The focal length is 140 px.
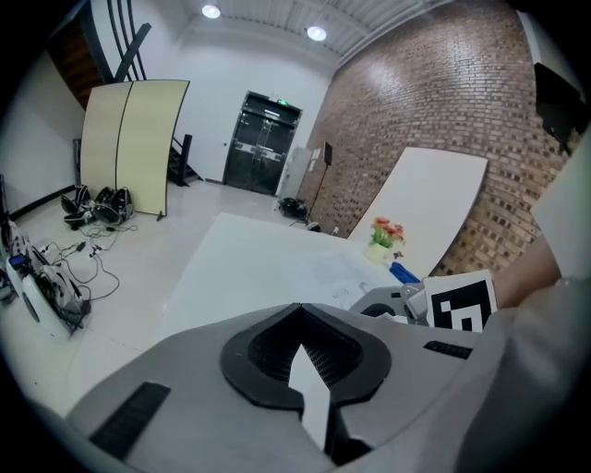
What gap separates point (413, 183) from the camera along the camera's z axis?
1.04m

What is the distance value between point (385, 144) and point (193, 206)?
10.975 feet

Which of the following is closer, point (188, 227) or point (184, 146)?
point (188, 227)

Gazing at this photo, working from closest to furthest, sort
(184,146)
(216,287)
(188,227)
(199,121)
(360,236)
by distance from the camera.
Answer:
1. (216,287)
2. (360,236)
3. (188,227)
4. (184,146)
5. (199,121)

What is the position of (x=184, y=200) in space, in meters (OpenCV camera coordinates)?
(-2.372, -0.732, 2.385)

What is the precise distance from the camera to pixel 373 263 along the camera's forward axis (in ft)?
1.77

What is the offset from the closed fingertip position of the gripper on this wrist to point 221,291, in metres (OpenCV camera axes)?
(-0.141, 0.044, 0.104)

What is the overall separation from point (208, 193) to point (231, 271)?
3791 millimetres

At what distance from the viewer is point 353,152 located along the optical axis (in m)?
2.13

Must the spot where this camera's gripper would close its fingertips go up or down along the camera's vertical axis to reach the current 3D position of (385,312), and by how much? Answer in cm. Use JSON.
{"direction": "down", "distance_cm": 4.5}

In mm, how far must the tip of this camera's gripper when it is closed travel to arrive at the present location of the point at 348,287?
273

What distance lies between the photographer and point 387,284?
0.42 metres

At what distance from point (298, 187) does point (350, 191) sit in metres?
2.45

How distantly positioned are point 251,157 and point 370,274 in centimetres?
514.3

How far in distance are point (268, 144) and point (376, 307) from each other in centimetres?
534.2

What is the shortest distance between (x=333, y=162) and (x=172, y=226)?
10.124ft

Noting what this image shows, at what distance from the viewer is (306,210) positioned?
349.5 centimetres

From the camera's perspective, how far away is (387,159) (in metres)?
1.48

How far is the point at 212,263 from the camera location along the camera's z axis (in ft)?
0.85

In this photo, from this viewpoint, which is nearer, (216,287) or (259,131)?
(216,287)

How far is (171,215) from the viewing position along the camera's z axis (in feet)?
5.78

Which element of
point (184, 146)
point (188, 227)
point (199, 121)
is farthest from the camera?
point (199, 121)

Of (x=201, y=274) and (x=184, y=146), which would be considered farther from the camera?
(x=184, y=146)

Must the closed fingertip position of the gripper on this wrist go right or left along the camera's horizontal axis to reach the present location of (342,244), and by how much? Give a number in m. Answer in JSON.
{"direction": "right", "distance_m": 0.191}

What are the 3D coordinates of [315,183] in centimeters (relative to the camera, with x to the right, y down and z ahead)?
(41.7, -128.2, 331.8)

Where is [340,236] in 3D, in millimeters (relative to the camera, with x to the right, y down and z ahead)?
(660, 14, 2150)

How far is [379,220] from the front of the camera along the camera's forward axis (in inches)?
21.15
